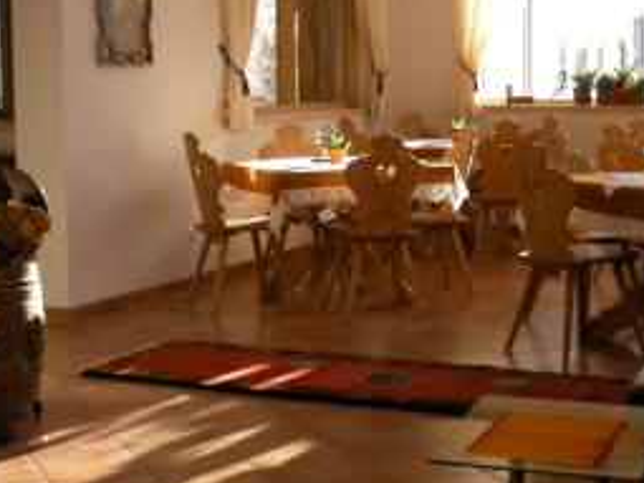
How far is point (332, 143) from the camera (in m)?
8.180
